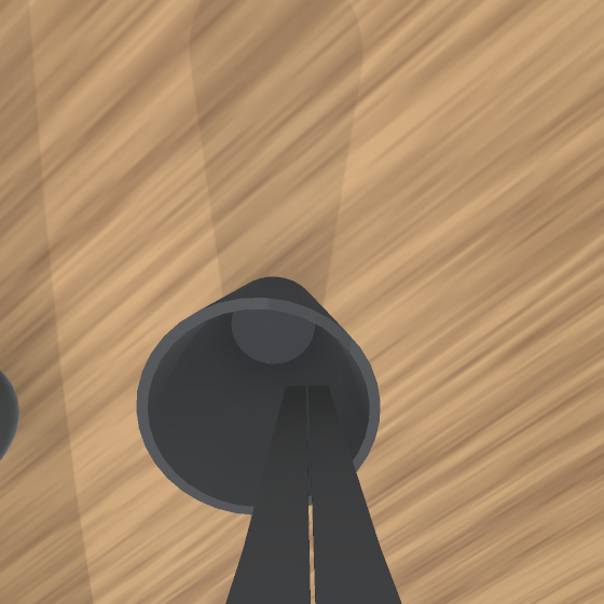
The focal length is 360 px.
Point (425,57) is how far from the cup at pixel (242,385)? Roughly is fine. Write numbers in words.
Sixteen centimetres.
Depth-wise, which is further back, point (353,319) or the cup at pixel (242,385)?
Point (353,319).
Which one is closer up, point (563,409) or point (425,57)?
Point (425,57).
